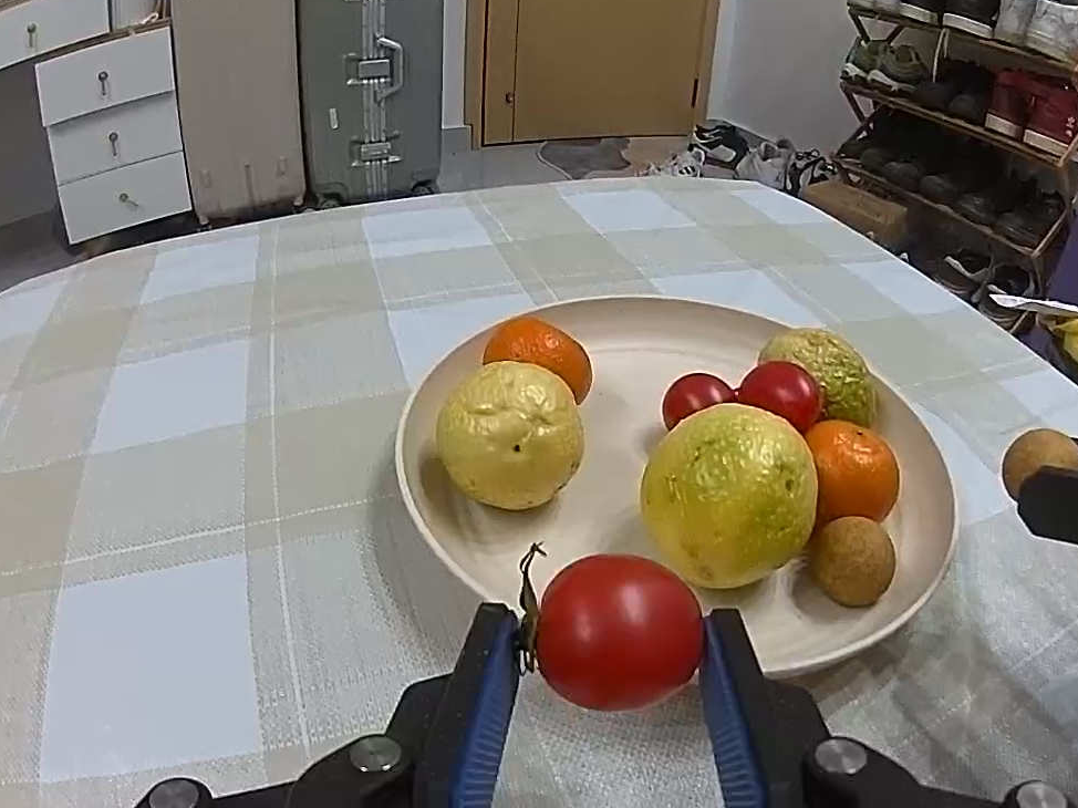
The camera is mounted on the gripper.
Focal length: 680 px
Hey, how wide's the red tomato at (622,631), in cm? 2.8 centimetres
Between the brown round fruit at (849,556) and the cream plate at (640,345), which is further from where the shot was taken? the cream plate
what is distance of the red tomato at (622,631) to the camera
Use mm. 107 millimetres
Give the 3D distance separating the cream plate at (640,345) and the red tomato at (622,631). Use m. 0.213 metres
